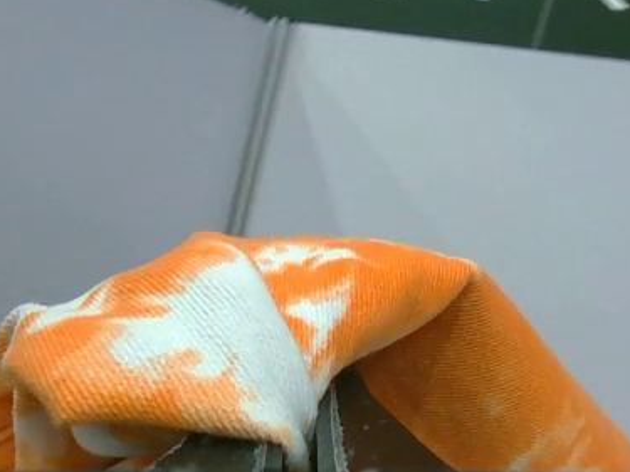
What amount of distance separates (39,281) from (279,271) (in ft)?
3.01

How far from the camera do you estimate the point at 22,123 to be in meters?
0.87

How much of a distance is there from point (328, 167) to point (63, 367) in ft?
3.20

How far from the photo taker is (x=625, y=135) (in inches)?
29.52

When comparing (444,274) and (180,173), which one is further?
(180,173)

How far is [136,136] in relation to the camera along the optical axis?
3.225 feet

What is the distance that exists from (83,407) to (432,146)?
0.88 m

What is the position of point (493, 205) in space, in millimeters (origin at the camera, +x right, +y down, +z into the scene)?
(231, -39, 854)

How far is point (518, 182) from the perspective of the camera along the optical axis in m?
0.83

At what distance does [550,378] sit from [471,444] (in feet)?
0.07

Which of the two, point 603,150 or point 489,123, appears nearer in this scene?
point 603,150

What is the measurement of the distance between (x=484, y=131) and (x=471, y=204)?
0.10 meters

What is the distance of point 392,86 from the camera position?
0.98 m

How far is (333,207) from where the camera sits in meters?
1.04

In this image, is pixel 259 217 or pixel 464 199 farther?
pixel 259 217

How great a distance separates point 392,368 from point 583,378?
2.300 ft

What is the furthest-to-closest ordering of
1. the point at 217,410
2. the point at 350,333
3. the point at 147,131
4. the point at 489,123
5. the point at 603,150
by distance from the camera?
the point at 147,131 → the point at 489,123 → the point at 603,150 → the point at 350,333 → the point at 217,410

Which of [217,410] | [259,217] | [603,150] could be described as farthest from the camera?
[259,217]

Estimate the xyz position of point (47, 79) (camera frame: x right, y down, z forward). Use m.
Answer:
(-0.358, -0.209, 0.883)

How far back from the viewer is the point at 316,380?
98 millimetres

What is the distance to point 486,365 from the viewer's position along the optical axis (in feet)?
0.44

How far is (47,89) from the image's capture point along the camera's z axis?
2.903 ft

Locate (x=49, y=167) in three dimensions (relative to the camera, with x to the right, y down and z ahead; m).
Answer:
(-0.366, -0.095, 0.907)
